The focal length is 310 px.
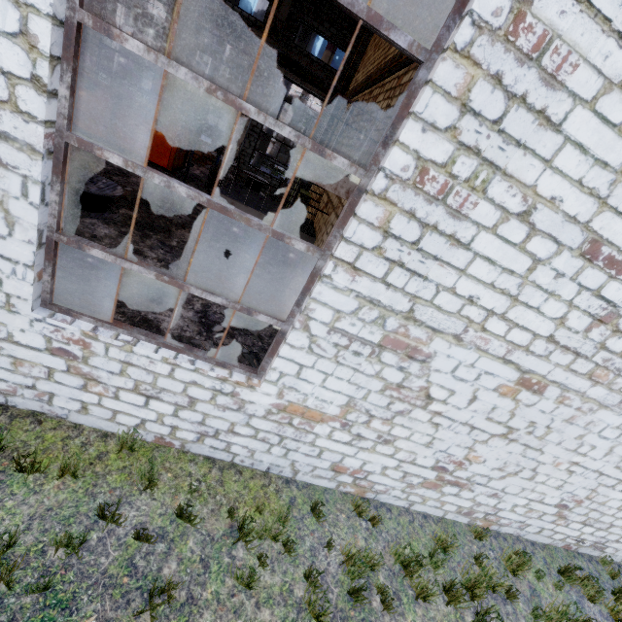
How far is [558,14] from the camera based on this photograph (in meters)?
2.52

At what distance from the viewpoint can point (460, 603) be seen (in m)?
4.95

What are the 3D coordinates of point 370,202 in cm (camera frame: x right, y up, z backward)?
(62, 112, -320)

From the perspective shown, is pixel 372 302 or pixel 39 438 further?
pixel 39 438

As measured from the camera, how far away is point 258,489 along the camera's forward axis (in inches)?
201

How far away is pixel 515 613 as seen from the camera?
5418 mm

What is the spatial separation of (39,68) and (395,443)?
6.13m

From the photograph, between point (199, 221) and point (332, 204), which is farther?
point (199, 221)

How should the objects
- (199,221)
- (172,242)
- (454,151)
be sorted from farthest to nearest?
(199,221) > (172,242) > (454,151)

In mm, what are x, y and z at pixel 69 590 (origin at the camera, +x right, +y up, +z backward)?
(-2560, -2962, -3297)

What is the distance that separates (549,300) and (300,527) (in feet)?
15.9

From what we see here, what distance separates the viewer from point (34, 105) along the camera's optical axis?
2.69m

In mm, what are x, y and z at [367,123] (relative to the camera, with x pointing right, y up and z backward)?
(1580, 5198, -8641)

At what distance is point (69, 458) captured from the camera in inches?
154

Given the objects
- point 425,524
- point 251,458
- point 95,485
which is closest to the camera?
point 95,485

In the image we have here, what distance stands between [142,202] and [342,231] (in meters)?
9.91

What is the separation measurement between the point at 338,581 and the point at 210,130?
40.9 metres

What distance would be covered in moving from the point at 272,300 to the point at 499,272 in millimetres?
6915

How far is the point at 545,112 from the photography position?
2855mm

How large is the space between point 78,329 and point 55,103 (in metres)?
2.41

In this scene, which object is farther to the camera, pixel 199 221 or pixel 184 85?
pixel 184 85

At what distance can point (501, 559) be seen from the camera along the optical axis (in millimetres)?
6219

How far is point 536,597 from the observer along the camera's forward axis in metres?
5.89
